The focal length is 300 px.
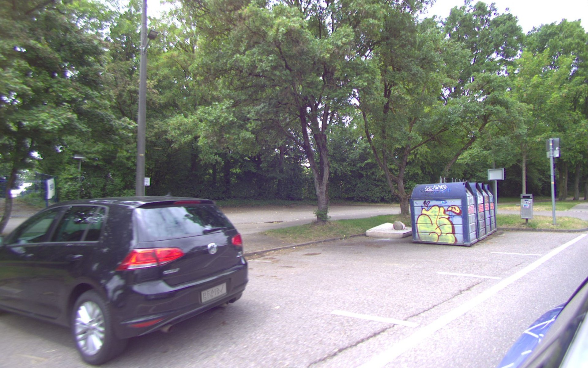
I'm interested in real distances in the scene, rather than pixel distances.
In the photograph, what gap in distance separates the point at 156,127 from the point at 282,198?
39.7 ft

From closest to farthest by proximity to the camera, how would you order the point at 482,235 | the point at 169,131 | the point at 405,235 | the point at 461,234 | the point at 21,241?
the point at 21,241 < the point at 461,234 < the point at 482,235 < the point at 405,235 < the point at 169,131

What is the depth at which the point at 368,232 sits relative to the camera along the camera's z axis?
35.3 ft

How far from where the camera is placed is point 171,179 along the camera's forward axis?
2384cm

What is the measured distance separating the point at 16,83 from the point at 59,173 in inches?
556

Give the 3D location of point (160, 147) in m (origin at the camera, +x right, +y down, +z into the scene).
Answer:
(-10.30, -2.49, 24.25)

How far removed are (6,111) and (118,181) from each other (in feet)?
35.1

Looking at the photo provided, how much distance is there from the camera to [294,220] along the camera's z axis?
14919mm

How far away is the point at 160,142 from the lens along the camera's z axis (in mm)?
22744

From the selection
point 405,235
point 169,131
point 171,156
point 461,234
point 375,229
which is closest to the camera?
point 461,234

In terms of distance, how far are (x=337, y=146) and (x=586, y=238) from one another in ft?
68.8

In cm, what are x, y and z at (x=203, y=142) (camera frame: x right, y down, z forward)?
(-256, -108, 903)

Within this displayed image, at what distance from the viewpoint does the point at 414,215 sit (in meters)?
8.87

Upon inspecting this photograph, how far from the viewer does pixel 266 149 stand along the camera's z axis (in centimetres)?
2627

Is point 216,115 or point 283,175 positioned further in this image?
point 283,175

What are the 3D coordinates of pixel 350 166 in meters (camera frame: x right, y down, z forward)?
(5.53, -1.21, 27.87)

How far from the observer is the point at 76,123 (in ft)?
31.1

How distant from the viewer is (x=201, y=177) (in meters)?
26.6

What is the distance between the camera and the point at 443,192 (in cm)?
845

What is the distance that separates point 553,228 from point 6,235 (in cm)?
1399

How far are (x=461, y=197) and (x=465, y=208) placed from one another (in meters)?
1.24

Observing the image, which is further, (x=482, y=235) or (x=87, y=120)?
(x=87, y=120)

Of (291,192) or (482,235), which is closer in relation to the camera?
(482,235)
